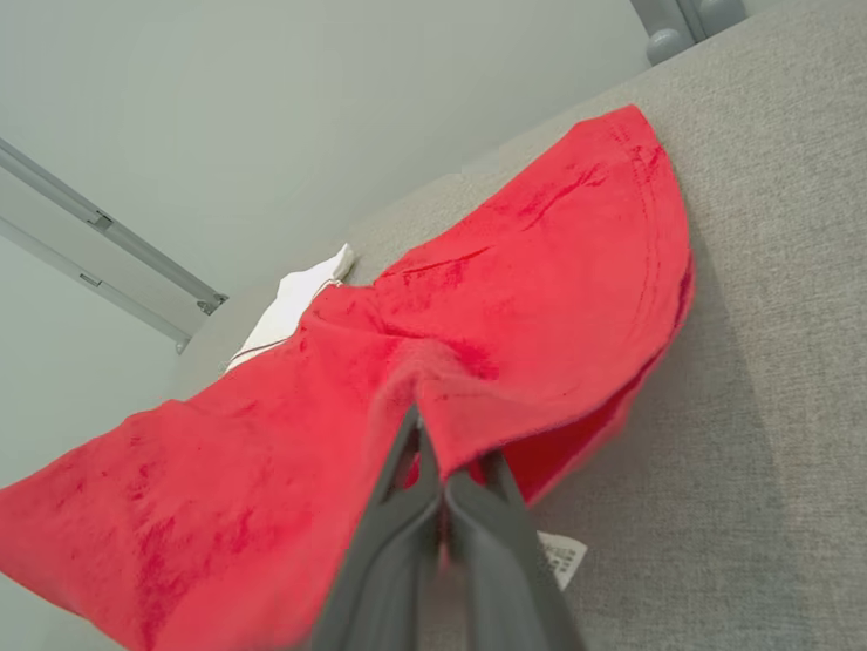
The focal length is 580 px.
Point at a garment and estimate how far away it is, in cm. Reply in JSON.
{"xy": [176, 533], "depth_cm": 28.0}
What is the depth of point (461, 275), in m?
0.327
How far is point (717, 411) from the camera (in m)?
0.194
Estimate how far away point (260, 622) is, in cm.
23.2
